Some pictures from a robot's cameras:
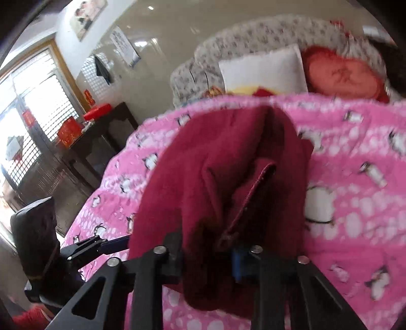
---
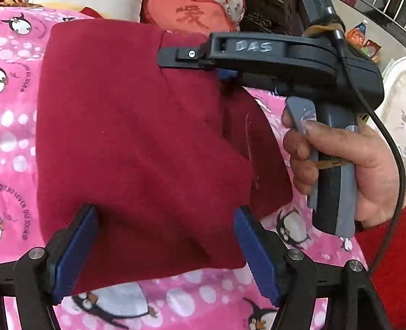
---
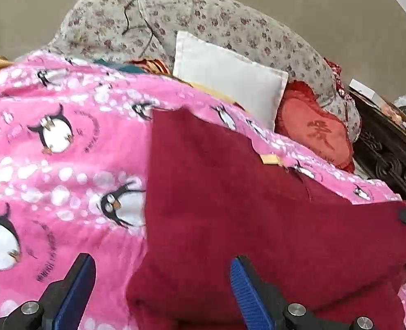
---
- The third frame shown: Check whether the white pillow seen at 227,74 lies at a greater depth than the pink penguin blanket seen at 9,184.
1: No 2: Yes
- 2
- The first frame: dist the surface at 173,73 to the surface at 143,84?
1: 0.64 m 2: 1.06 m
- 1
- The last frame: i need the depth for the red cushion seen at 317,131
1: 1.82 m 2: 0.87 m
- 2
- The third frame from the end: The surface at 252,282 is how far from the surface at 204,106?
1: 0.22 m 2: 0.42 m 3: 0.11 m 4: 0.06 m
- 2
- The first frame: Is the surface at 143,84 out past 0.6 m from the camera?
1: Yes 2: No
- 1
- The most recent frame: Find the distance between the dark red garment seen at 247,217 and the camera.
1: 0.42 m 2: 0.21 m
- 2
